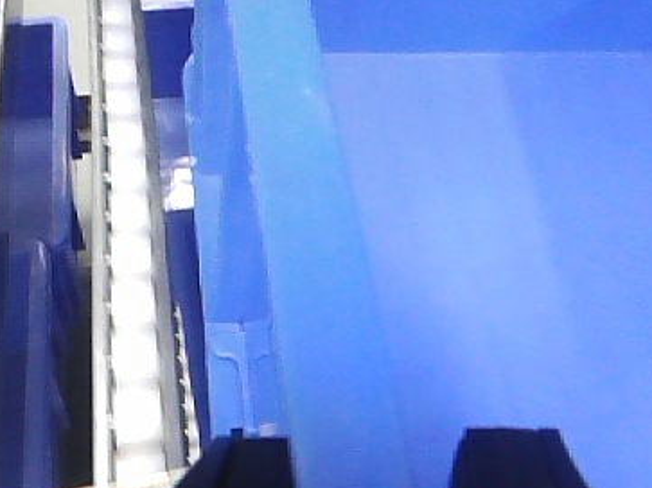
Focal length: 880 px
Query: From the camera, how far is the roller track at pixel (137, 291) (inches)?
Result: 18.7 inches
Query: please estimate depth for the blue bin at pixel (586, 291)
[inches]
Result: 13.0 inches
Query: How far off is the spot at (435, 171) from the roller track at pixel (137, 291) (inches)?
Result: 7.8 inches
Query: What depth does the camera see the spot at (435, 436) at (inches)?
Result: 11.3 inches
Query: Depth estimate for the spot at (435, 171), please. [inches]
Result: 13.8 inches
Query: Estimate depth: the spot at (383, 216). [inches]
Result: 13.1 inches
Query: From the camera's point of view, is the spot at (329, 449) more than 6.1 inches away? Yes or no?
Result: no
